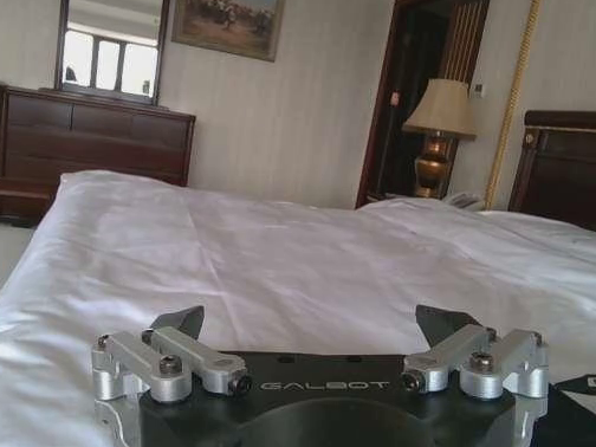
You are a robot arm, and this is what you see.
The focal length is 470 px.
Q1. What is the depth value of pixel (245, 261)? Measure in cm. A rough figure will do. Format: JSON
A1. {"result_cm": 94}

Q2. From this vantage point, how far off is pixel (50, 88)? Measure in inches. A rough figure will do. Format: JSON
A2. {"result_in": 125}

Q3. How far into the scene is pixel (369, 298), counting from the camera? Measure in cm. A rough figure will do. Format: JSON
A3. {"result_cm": 87}

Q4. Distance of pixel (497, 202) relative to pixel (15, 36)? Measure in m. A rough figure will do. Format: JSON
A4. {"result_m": 3.27}

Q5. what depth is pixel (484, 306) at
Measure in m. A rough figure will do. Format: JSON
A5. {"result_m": 0.95}

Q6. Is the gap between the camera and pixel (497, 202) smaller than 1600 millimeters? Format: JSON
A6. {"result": false}

